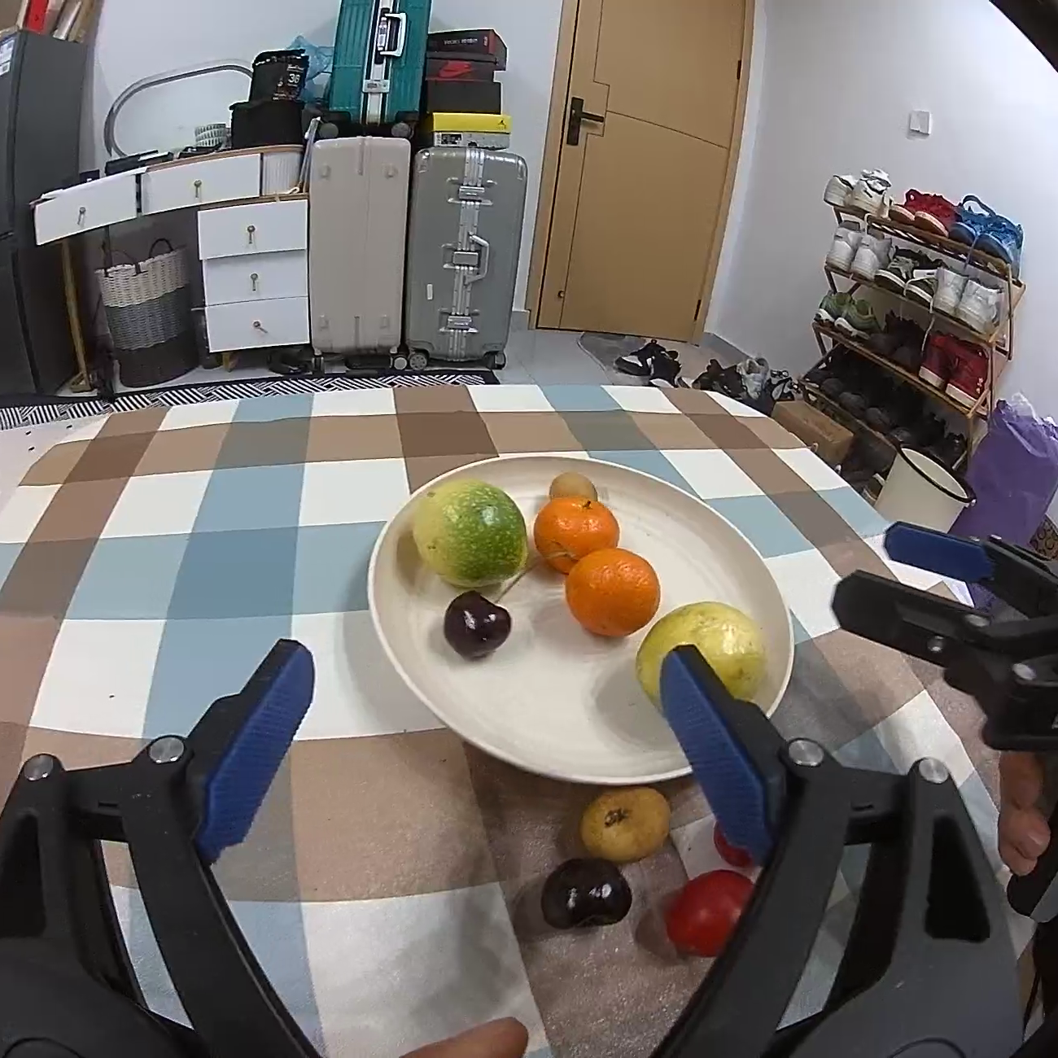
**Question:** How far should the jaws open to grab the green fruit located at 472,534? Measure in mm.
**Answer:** 48 mm.

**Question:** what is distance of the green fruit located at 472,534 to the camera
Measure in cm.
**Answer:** 21.1 cm.

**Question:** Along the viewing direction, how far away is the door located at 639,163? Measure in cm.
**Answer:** 177.1 cm.

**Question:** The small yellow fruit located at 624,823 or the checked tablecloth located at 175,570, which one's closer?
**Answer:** The small yellow fruit.

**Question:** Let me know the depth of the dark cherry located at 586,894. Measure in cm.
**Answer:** 11.5 cm.

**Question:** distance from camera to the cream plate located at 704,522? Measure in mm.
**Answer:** 271 mm.

